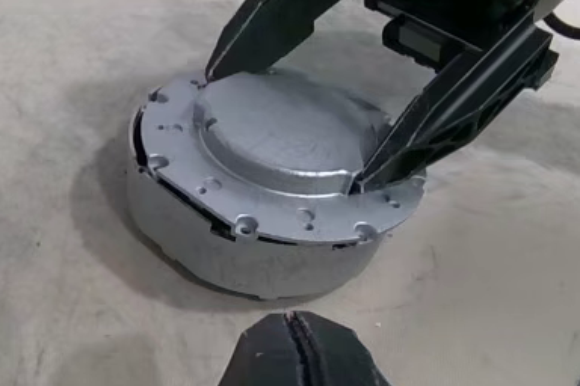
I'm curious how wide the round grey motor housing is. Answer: It measures about 0.094 m.
